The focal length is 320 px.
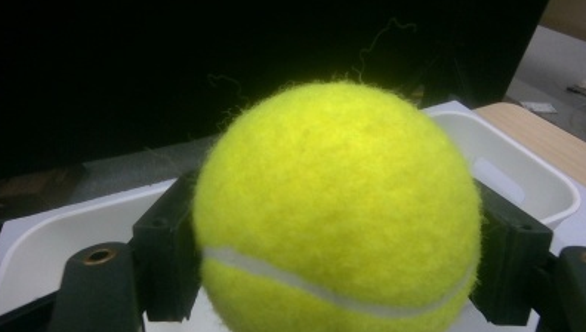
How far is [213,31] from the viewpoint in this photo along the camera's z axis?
0.946 m

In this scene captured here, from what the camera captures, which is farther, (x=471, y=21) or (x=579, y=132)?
(x=579, y=132)

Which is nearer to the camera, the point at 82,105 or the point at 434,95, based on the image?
the point at 82,105

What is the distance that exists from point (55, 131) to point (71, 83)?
0.189 meters

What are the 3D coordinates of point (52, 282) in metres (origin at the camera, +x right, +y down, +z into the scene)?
(-0.130, 0.063, 0.173)

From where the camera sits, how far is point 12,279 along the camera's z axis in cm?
15.2

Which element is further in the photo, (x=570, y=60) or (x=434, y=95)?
(x=570, y=60)

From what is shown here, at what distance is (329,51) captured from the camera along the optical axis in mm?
1103

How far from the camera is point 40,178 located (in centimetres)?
114.7

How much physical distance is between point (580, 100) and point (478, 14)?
1013 millimetres

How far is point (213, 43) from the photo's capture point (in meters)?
0.968

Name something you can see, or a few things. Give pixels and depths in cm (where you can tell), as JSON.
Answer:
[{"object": "long white tray", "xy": [529, 171], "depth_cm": 18.7}, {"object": "yellow tennis ball", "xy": [336, 215]}]

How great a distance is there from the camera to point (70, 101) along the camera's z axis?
96.6 cm

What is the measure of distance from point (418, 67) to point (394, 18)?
0.285m

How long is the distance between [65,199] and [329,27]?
1.135 meters

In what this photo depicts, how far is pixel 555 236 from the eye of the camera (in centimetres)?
25.6

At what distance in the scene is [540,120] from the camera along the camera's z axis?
408 millimetres

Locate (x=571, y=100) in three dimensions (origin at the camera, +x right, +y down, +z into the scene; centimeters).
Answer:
(145.9, -34.5, 166.5)
